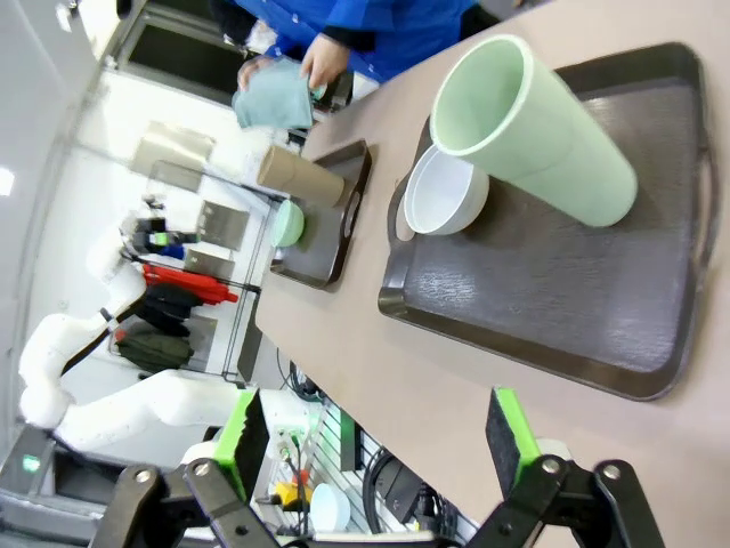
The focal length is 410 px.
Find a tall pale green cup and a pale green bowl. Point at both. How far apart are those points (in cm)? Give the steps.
Tall pale green cup: pixel (475, 120), depth: about 27.5 cm
Pale green bowl: pixel (288, 228), depth: about 89.4 cm
Gap in the image plane: about 25.6 cm
Depth gap = 89.4 - 27.5 = 61.9 cm
Total distance = sqrt(gap in the image plane^2 + depth gap^2) = sqrt(25.6^2 + 61.9^2) = 67.0 cm
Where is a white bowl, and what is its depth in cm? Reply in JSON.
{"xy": [447, 191], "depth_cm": 47.8}
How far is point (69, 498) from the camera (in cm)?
349.6
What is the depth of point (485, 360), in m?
0.394
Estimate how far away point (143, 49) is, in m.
3.357
